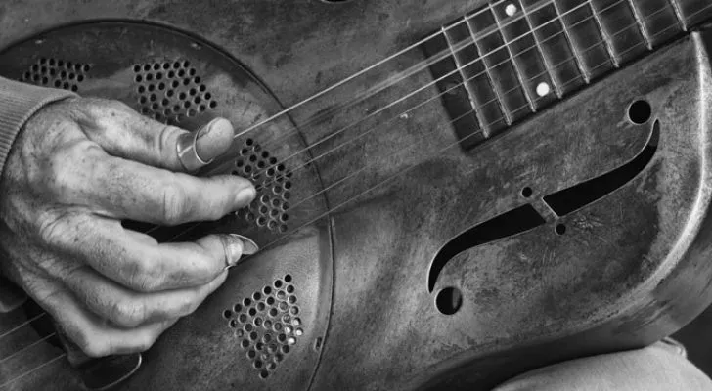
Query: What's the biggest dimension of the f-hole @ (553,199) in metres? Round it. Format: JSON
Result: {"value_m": 0.14}
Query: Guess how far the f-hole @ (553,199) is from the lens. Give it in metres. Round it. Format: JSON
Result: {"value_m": 0.68}
